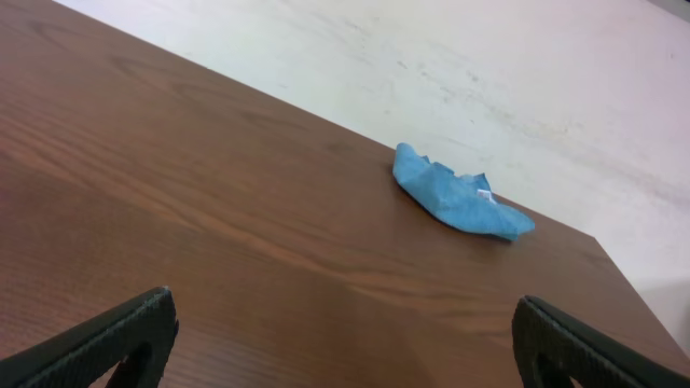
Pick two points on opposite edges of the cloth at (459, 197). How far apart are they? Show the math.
Real span ≈ 21.4 cm
Edges: (393, 171), (534, 226)
Apparent span = √((534 - 393)² + (226 - 171)²) = 151 px
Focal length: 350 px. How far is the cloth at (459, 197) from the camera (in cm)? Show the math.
Depth = focal length × real span / apparent span = 350 × 21.4 / 151 = 49.6 cm
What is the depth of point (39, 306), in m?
0.22
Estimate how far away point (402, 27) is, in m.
0.56
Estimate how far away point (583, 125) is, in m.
0.59
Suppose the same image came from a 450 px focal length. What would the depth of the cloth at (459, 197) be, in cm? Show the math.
Depth = focal length × real span / apparent span = 450 × 21.4 / 151 = 63.8 cm
